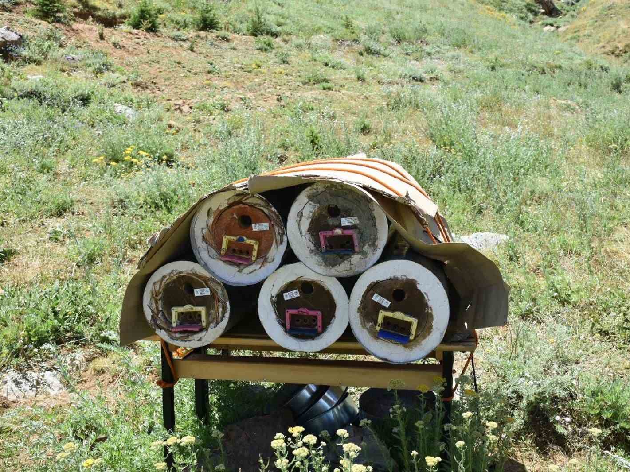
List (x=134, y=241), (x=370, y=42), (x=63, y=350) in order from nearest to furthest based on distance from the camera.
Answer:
(x=63, y=350) → (x=134, y=241) → (x=370, y=42)

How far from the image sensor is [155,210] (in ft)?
19.9

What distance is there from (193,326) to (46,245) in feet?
10.7

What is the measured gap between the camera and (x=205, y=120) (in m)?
9.15

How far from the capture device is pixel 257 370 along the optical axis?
9.28ft

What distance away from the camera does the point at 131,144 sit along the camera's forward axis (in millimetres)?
7426

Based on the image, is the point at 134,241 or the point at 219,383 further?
the point at 134,241

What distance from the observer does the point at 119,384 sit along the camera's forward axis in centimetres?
388

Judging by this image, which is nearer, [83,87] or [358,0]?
[83,87]

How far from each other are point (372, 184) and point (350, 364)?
2.99 feet

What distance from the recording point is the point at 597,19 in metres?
31.3

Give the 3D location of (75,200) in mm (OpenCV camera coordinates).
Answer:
(-2596, -382, 6200)

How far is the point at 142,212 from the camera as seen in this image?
596 cm

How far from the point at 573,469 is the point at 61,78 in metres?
9.39

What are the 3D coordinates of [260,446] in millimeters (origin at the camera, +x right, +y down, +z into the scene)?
(-287, 1112, 3001)

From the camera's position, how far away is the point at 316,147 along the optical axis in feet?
25.1

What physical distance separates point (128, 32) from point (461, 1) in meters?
20.2

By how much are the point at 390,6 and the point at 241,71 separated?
40.4 feet

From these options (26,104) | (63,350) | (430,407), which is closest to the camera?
(430,407)

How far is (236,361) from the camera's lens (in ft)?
9.48

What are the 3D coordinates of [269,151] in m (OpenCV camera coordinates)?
(-0.61, -1.13, 7.60)

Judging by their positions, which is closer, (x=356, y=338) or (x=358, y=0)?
(x=356, y=338)

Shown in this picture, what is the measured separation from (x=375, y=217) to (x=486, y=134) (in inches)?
228
